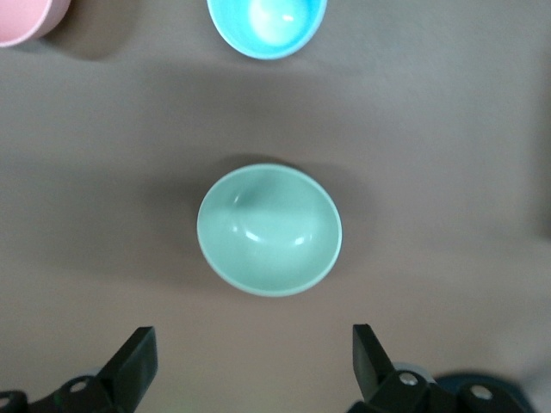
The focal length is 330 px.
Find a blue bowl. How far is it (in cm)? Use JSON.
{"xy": [263, 29], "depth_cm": 28.0}
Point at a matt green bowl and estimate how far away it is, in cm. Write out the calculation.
Location: (270, 230)
Edge pixels: (197, 230), (341, 230)
Apparent size = 341 − 197 = 144 px
Actual size ≈ 13.9 cm
Distance from the camera = focal length × actual size ÷ apparent size = 330 × 13.9 ÷ 144 = 31.9 cm
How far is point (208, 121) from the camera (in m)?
0.327
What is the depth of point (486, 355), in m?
0.397
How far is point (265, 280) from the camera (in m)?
0.349
